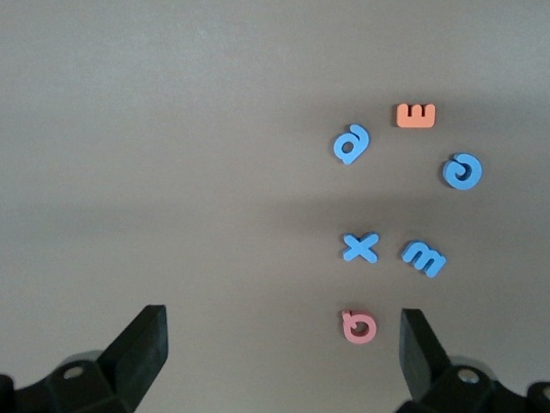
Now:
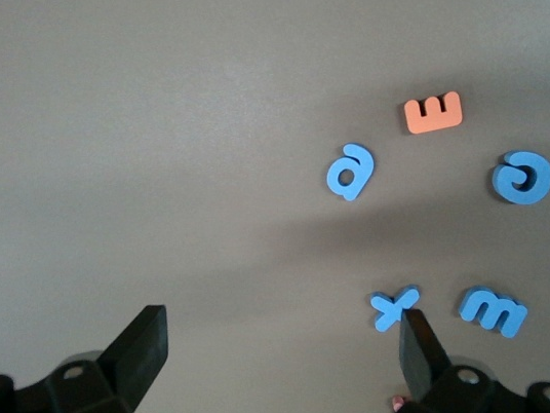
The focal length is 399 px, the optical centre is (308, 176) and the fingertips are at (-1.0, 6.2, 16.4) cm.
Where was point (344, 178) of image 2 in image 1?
[346, 147]
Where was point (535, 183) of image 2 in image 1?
[469, 176]
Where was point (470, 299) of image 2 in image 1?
[411, 247]
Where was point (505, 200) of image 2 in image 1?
[448, 184]
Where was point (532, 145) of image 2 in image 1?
[473, 151]
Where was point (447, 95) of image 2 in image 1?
[428, 105]
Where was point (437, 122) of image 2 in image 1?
[417, 123]
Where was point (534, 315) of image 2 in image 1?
[449, 265]
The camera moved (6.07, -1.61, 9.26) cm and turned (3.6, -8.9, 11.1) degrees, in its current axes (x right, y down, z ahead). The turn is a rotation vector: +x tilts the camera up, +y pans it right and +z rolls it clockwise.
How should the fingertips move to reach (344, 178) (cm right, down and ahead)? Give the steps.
Same point in image 1: (346, 147)
Lens distortion: small
Without the rotation = (346, 147) rotated by (-3.6, 8.9, -11.1) degrees = (405, 159)
Shift in x = 405 - 344 = 61 px
Pixels from centre = 405 - 308 = 97 px
Depth = (focal length * move right - pixels from centre * move ahead) / shift = (399 * 6.07 - 97 * 9.26) / 61 = (2421.93 - 898.22) / 61 = 1523.71 / 61 = 25.0 cm
Right of the camera = (x - centre x) * depth / focal length = (344 - 308) * 25.0 / 399 = 2.3 cm
Down from the camera = (y - centre y) * depth / focal length = (178 - 176) * 25.0 / 399 = 0.1 cm
From the fingertips = (right, down, depth) - fingertips = (2.3, 0.1, 25.0) - (-1.0, 6.2, 16.4) = (3.3, -6.1, 8.6) cm
Between the fingers? no
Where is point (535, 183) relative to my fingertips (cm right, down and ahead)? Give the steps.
Same point in image 1: (469, 176)
Lens distortion: small
Without the rotation = (469, 176) rotated by (-3.6, 8.9, -11.1) degrees = (545, 162)
Shift in y = 162 - 183 = -21 px
Pixels from centre = 162 - 176 = -14 px
Depth = (focal length * move down - pixels from centre * move ahead) / shift = (399 * (-1.61) - (-14) * 9.26) / (-21) = (-642.39 - (-129.64)) / (-21) = -512.75 / (-21) = 24.4 cm
Right of the camera = (x - centre x) * depth / focal length = (535 - 308) * 24.4 / 399 = 13.9 cm
Down from the camera = (y - centre y) * depth / focal length = (183 - 176) * 24.4 / 399 = 0.4 cm
From the fingertips = (right, down, depth) - fingertips = (13.9, 0.4, 24.4) - (-1.0, 6.2, 16.4) = (14.9, -5.8, 8.0) cm
Between the fingers? no
